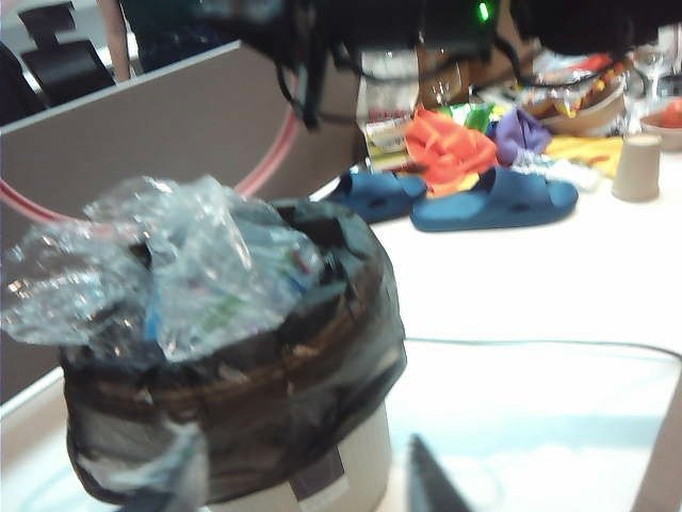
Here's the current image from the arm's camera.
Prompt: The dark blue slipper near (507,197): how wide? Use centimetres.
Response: 10.1 cm

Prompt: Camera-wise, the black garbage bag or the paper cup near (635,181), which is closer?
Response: the black garbage bag

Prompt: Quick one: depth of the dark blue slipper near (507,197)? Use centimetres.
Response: 79.9 cm

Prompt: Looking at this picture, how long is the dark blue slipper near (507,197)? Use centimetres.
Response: 25.8 cm

